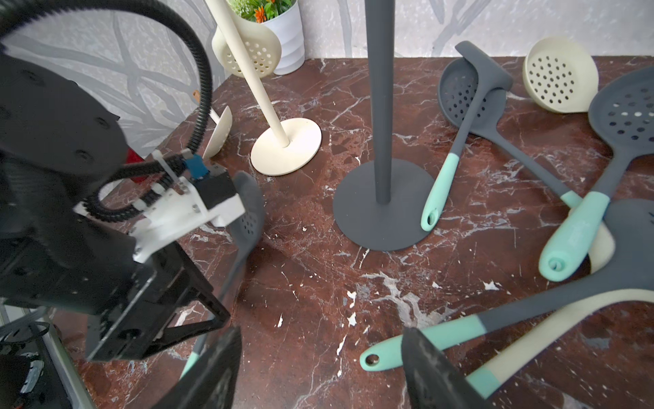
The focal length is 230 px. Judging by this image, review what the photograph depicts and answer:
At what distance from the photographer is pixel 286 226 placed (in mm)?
336

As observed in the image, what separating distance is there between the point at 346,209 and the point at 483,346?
0.634 ft

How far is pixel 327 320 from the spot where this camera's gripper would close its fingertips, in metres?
0.172

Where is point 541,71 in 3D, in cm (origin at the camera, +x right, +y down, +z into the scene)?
(29.8, -16.8, 30.8)

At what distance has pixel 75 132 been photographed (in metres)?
0.114

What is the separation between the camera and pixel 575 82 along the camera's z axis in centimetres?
31.5

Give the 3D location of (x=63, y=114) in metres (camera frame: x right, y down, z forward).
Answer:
(-0.127, -0.042, 0.113)

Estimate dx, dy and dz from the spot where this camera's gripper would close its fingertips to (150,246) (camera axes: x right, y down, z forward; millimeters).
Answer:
(-132, -21, 83)

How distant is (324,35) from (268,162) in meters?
0.380

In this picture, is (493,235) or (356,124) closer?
(493,235)

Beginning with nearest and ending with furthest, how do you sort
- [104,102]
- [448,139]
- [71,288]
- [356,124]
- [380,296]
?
[71,288]
[380,296]
[448,139]
[356,124]
[104,102]

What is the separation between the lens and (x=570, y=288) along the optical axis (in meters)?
0.179

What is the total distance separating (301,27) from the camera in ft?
1.771

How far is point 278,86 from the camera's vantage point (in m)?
0.568

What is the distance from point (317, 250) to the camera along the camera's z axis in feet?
0.991

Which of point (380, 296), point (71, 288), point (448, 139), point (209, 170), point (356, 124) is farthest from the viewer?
point (356, 124)

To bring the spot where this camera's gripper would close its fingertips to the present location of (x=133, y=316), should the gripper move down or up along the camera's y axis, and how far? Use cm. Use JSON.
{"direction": "down", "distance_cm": 2.0}

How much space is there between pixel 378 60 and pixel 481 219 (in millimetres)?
209

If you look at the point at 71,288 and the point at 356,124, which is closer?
the point at 71,288

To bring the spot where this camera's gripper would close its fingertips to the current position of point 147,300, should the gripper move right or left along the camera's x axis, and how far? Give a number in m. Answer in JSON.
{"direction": "left", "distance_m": 0.121}

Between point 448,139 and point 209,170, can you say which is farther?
point 448,139

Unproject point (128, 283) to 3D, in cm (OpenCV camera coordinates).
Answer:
(-14.1, 5.4, 16.9)

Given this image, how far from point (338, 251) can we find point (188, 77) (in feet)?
2.225

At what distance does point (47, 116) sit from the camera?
0.107 metres

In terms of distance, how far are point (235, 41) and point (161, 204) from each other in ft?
0.742

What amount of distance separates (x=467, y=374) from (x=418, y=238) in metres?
0.124

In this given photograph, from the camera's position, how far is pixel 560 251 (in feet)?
0.567
